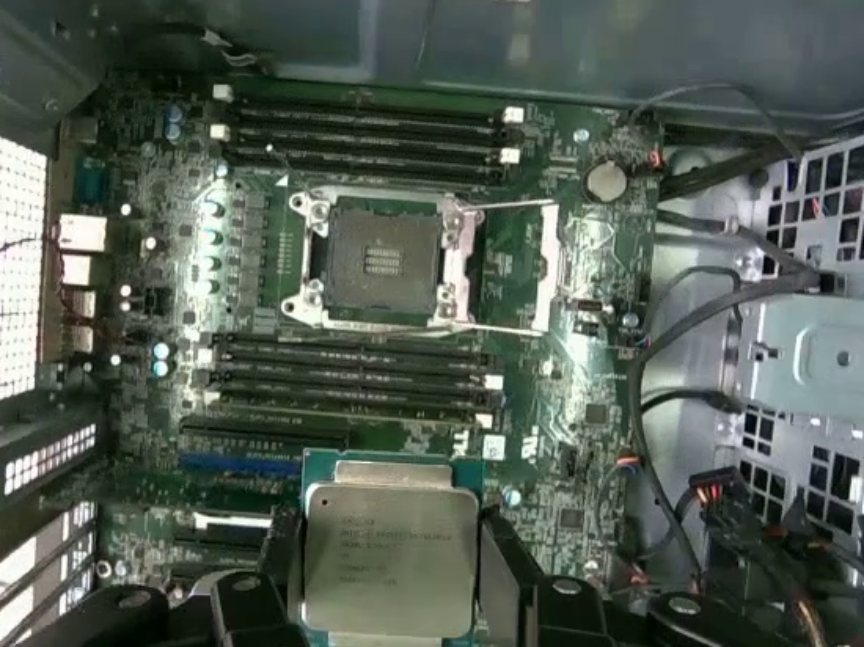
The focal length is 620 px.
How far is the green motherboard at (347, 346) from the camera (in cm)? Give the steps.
Physical size: about 28.3 cm
Opposite edges: (96, 327), (623, 367)
Apparent size = sqrt((623 - 96)^2 + (367 - 327)^2) = 529 px
Depth = focal length * physical size / apparent size = 620 * 28.3 / 529 = 33.2 cm
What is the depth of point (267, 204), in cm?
33.0
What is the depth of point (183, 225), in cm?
33.3
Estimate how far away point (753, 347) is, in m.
0.254
